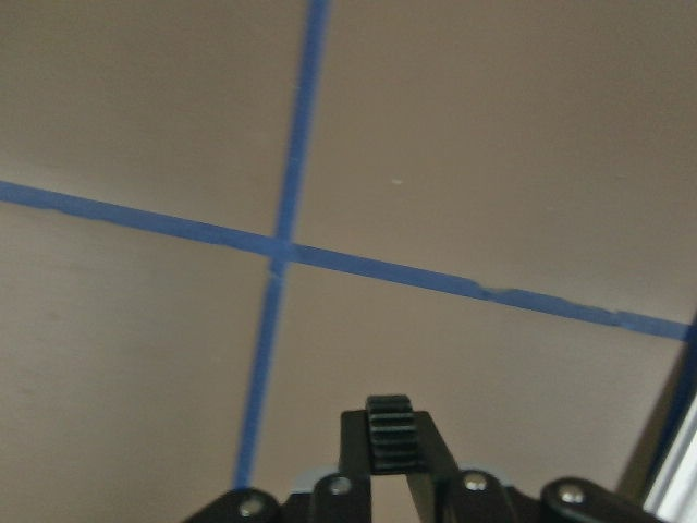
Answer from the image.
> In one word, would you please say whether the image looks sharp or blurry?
Blurry
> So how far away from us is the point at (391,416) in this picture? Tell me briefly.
Maybe 5.8 in.
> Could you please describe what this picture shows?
A black gripper with a dark ridged piece at its tip is seen above a brownish surface marked with two crossing strips of blue tape.
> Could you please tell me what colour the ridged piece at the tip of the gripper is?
The ridged piece is black or very dark grey.
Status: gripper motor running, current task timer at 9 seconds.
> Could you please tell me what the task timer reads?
The task timer reads 9 seconds.
